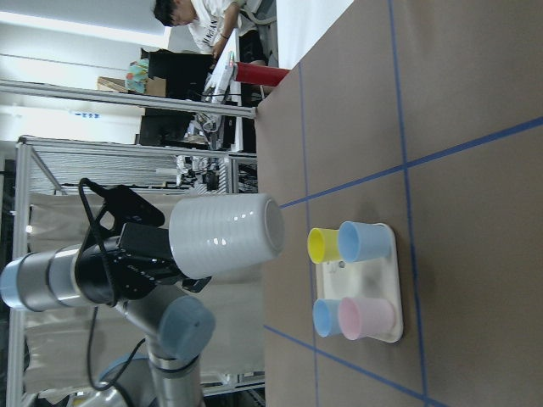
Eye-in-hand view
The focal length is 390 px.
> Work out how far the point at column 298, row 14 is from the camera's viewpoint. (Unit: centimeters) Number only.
138.0
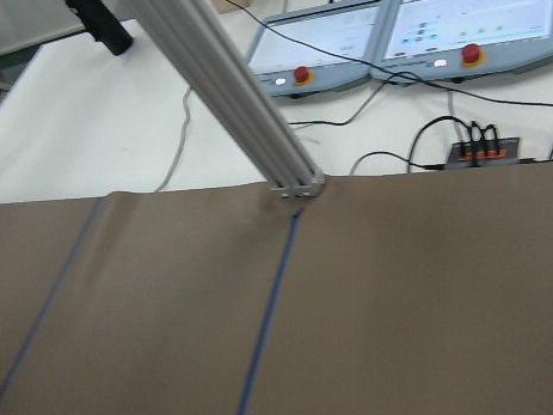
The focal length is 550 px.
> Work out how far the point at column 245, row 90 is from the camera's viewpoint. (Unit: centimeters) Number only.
57.9
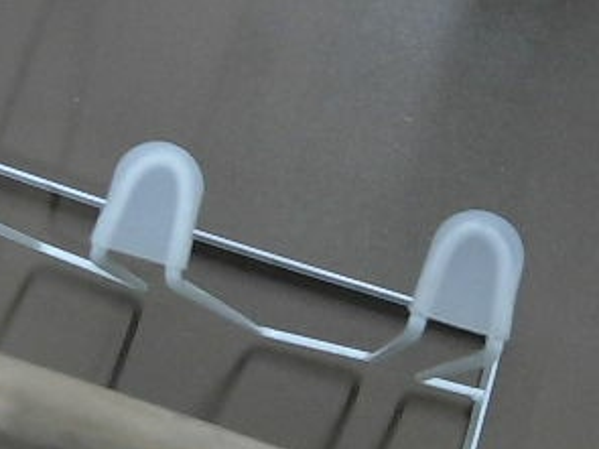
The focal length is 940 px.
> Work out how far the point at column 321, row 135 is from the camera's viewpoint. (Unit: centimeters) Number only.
36.4
